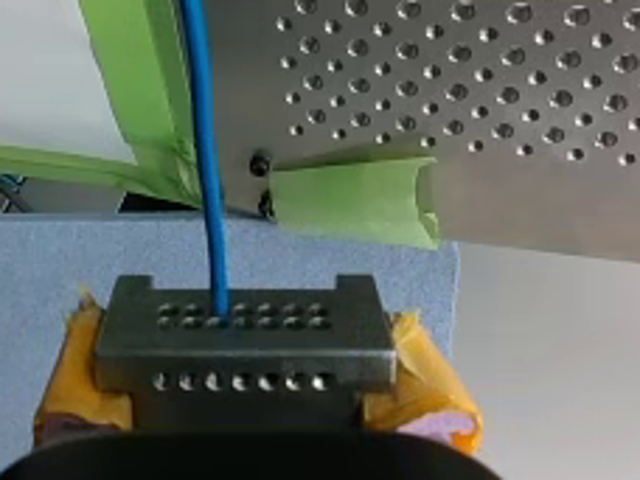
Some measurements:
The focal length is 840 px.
> The green tape at column 363, row 200: how long? Reply in plain English.
Around 0.077m, longest side.
